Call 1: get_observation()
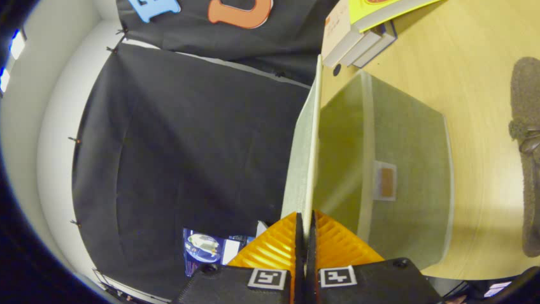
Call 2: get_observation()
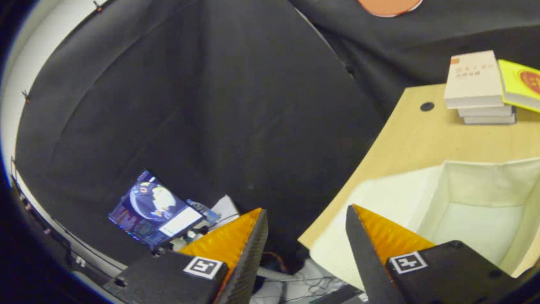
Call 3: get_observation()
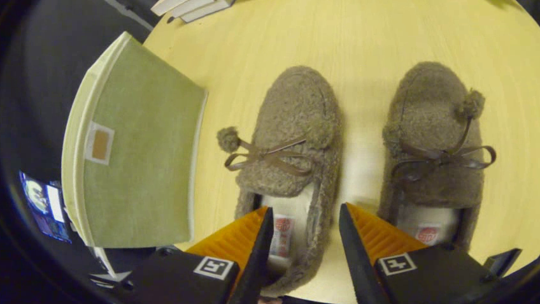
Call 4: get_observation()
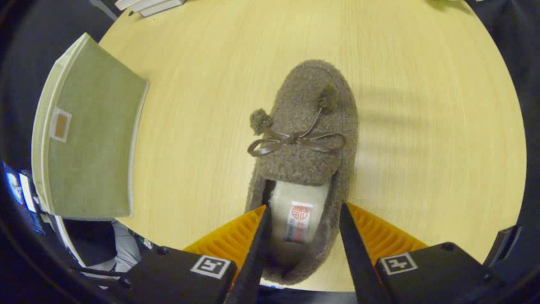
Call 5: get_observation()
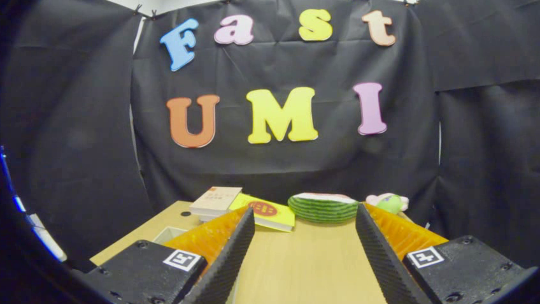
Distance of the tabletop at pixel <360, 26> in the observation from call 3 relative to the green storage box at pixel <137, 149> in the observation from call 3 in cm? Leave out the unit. 33
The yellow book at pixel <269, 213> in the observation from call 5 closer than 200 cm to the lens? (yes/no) yes
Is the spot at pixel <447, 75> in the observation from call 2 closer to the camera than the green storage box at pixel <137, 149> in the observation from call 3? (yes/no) no
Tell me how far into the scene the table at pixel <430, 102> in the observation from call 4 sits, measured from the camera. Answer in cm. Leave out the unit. 20
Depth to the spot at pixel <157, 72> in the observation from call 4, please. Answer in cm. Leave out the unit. 33
